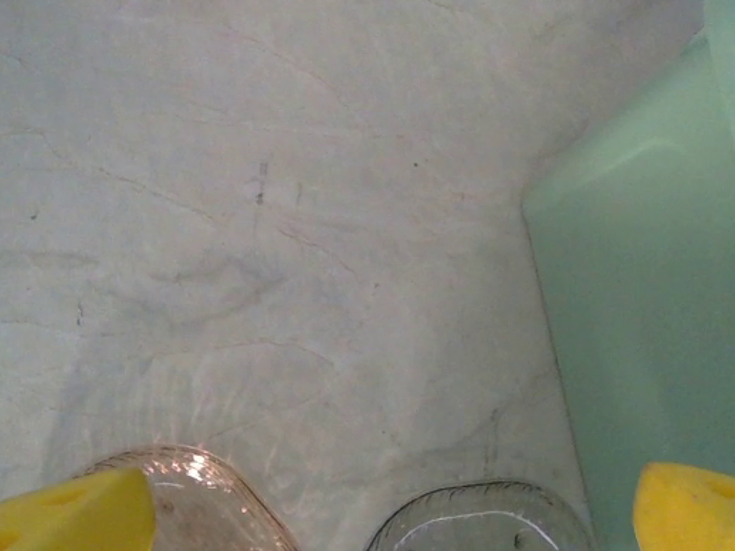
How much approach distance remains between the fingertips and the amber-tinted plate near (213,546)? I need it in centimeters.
Approx. 12.7 centimeters

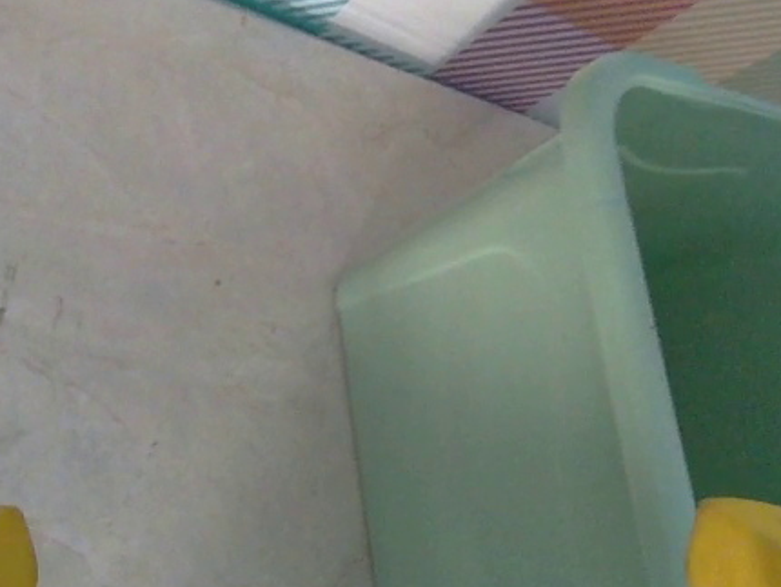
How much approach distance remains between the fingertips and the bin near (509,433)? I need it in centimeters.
Approx. 14.6 centimeters

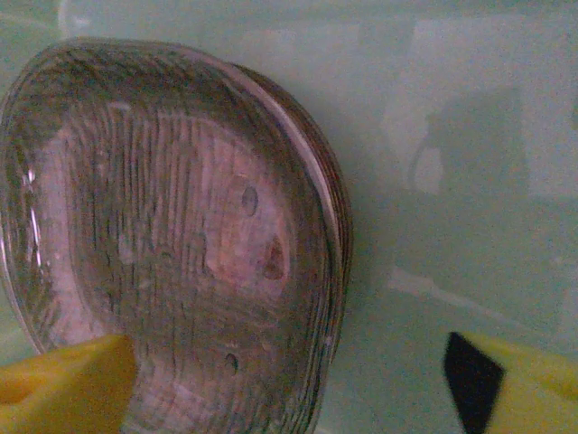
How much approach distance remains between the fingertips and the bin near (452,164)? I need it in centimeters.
Approx. 4.0 centimeters

